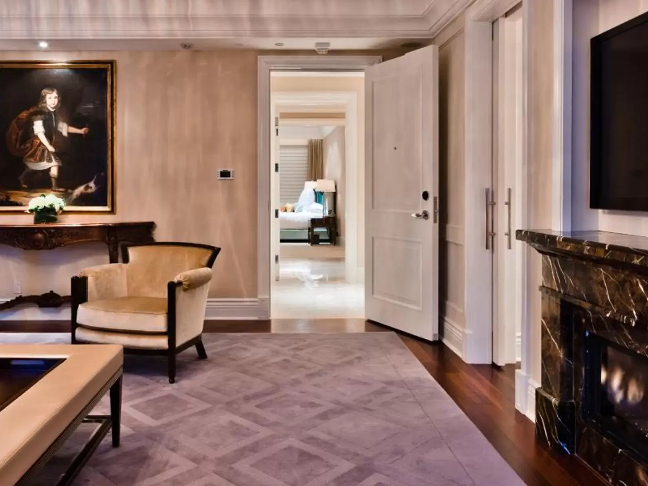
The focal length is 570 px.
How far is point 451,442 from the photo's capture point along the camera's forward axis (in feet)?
9.23

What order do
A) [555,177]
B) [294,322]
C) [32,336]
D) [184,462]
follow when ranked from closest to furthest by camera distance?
[184,462]
[555,177]
[32,336]
[294,322]

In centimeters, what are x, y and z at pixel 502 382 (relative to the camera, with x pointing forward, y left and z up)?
(385, -108, -86)

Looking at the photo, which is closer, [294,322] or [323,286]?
[294,322]

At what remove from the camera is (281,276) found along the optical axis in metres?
7.94

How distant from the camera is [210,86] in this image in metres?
5.15

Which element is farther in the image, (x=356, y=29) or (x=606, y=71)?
(x=356, y=29)

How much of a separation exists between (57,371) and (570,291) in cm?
215

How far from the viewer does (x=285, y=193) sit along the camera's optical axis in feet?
51.1

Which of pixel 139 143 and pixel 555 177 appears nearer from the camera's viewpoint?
pixel 555 177

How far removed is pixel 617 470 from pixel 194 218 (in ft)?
12.5

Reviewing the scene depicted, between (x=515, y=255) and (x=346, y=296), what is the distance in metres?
2.59

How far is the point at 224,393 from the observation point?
3301 millimetres

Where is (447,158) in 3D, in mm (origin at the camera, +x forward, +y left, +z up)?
(4755, -961, 692)

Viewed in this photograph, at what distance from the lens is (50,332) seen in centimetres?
456

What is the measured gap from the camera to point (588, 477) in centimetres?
259

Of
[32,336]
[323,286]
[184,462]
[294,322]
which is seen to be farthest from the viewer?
[323,286]

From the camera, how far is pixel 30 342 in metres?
4.09

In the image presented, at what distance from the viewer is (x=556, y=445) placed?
2.80m

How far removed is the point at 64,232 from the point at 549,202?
376 cm

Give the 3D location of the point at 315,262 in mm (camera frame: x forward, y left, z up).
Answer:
(9476, 191, -300)

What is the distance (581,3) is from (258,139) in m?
3.01

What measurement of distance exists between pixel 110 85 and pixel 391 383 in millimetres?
3566
